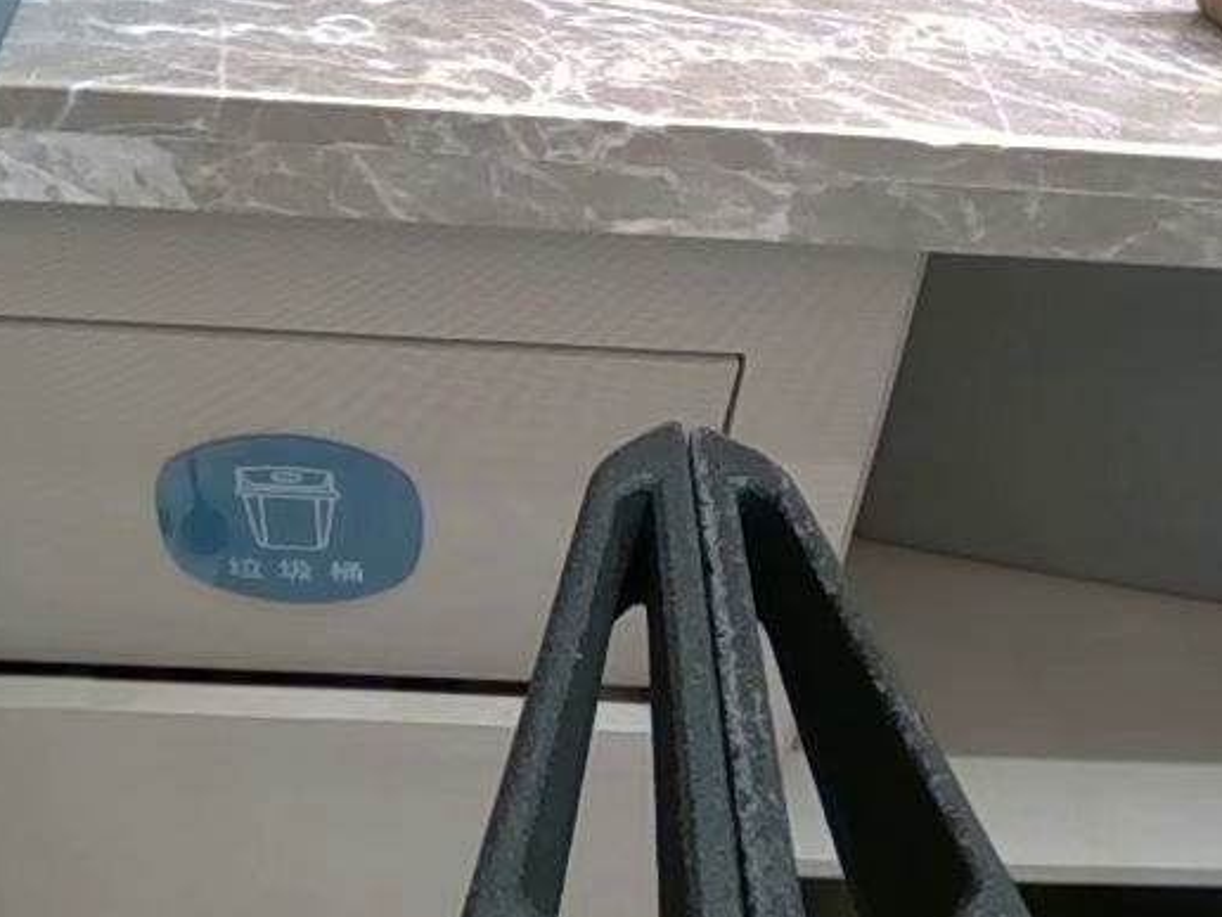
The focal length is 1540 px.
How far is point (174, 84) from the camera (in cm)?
41.3
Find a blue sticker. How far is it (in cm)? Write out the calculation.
Pixel: (285, 515)
Edges: (159, 518), (422, 518)
Size in pixels = 422 - 159 = 263 px
Real size: about 10.2 cm
Distance from the camera = focal length * real size / size in pixels = 1540 * 10.2 / 263 = 59.7 cm
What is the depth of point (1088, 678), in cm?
85.8
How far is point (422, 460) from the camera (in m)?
0.572
